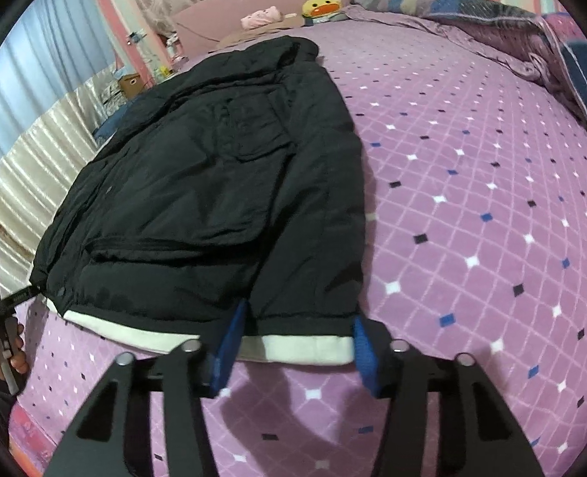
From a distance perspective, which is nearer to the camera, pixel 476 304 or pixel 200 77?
pixel 476 304

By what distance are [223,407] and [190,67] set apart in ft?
5.290

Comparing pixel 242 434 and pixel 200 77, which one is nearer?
pixel 242 434

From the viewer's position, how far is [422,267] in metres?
0.117

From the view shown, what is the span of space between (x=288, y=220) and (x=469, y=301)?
0.110 m

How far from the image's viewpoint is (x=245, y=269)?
124 millimetres

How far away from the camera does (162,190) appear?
0.135 metres

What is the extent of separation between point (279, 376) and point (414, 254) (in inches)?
3.93

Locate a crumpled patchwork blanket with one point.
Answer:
(523, 33)

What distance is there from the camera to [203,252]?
0.122 metres

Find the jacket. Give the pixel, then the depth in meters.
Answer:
[216, 187], 0.142 meters

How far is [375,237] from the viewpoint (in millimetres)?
138

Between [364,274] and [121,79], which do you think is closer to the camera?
[364,274]

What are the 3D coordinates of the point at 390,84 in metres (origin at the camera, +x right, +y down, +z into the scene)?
(0.133, -0.211, 0.255)

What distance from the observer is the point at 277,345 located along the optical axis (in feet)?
0.353

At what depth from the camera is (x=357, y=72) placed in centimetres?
30.6

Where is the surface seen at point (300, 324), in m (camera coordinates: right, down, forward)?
(0.003, 0.041, 0.108)

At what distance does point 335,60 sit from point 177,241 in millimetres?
473

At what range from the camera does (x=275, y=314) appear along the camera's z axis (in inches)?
4.47
